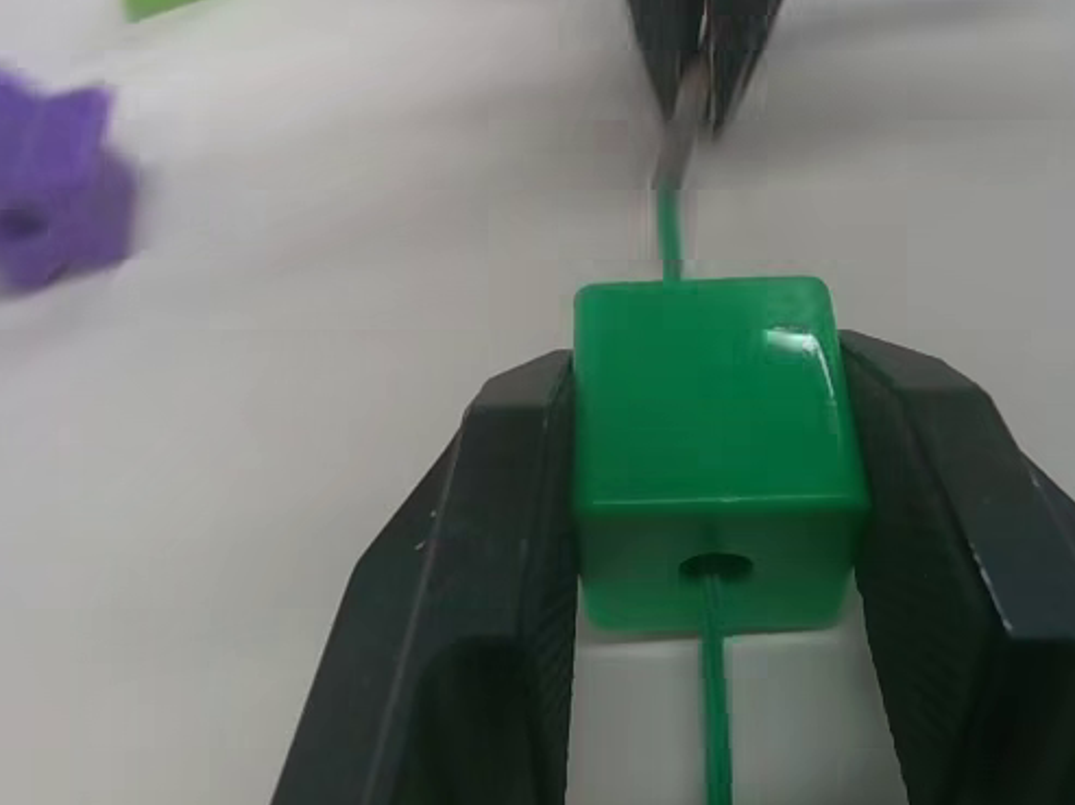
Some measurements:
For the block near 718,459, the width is 1.0 inches.
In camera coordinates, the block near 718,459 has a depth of 3.2 inches.
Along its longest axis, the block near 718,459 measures 1.5 inches.
